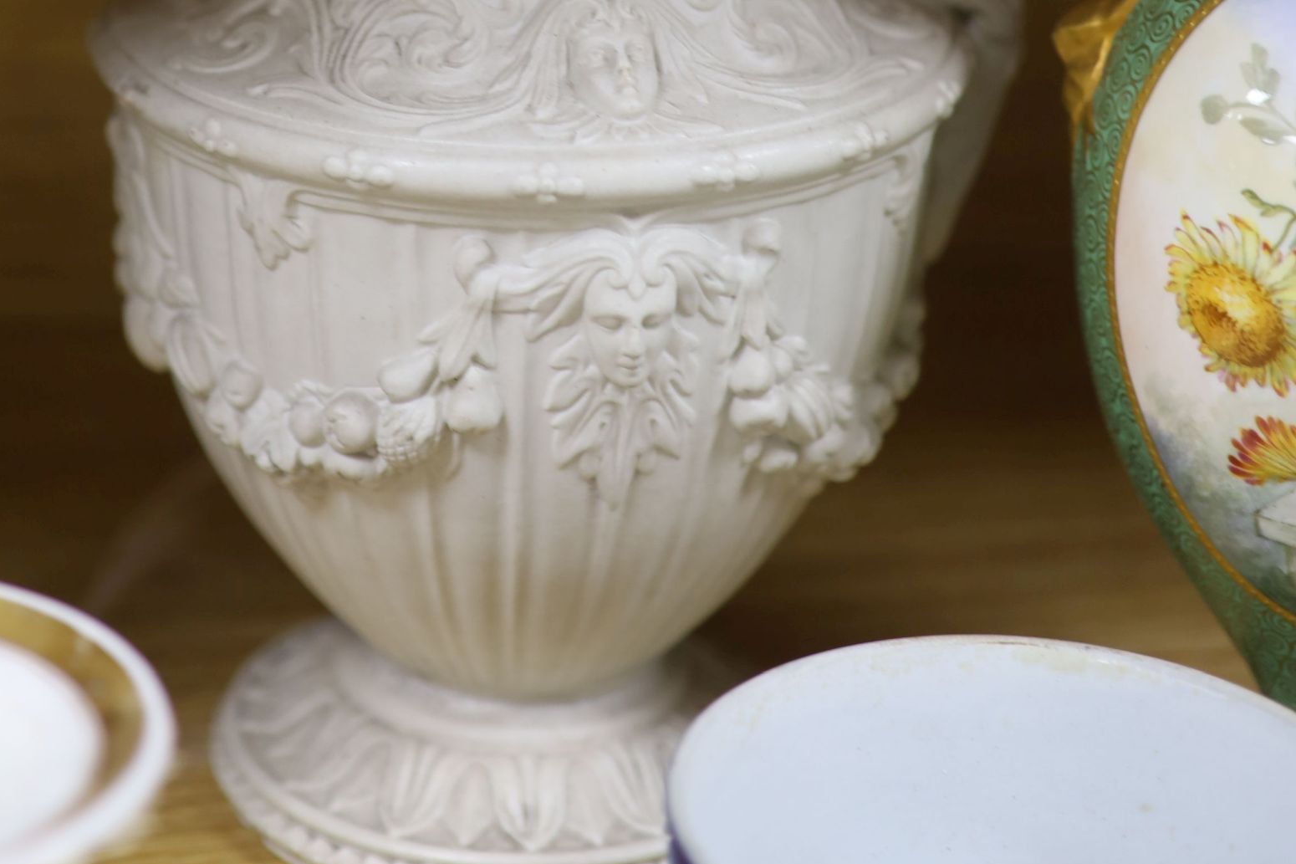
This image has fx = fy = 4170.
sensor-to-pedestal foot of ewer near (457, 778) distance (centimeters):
67
